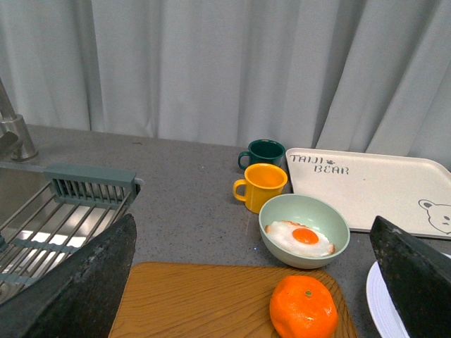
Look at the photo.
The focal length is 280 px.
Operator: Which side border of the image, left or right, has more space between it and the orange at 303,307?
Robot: left
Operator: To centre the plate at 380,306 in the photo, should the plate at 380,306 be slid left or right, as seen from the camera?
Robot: left
